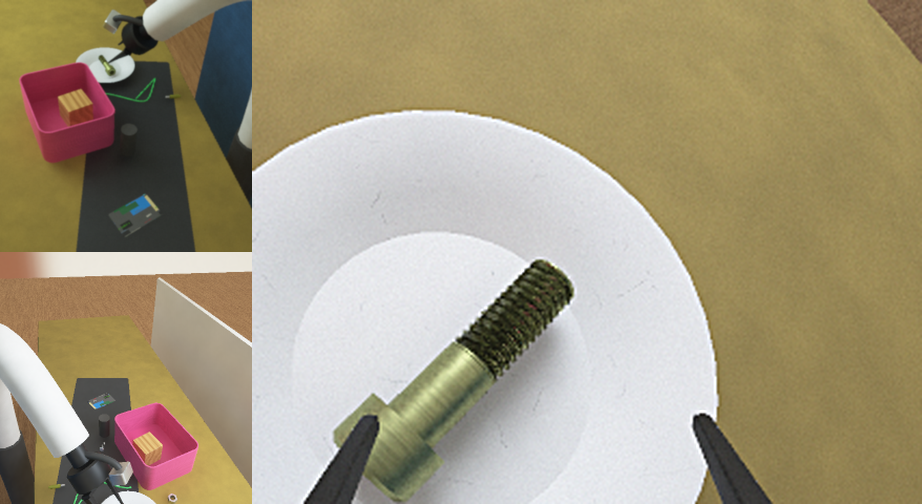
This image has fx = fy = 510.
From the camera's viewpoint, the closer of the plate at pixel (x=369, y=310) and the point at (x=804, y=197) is the plate at pixel (x=369, y=310).
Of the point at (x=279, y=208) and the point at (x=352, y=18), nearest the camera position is the point at (x=279, y=208).
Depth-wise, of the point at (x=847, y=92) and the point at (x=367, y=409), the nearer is the point at (x=367, y=409).
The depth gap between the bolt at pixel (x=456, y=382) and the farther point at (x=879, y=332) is 9 cm.
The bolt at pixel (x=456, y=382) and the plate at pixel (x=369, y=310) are 4 cm apart.
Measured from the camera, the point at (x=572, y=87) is 20 cm away.
